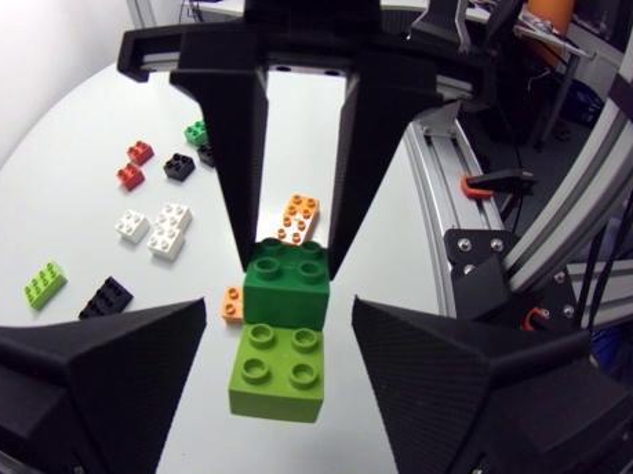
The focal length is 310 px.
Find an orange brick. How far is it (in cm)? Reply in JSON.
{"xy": [230, 309], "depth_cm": 27.9}
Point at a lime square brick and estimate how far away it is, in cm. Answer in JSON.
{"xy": [277, 380], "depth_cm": 9.4}
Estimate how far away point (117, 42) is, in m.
0.953
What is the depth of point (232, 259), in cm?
33.3
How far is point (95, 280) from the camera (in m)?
0.333
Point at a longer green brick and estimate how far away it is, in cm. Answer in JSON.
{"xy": [286, 291], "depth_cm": 10.7}
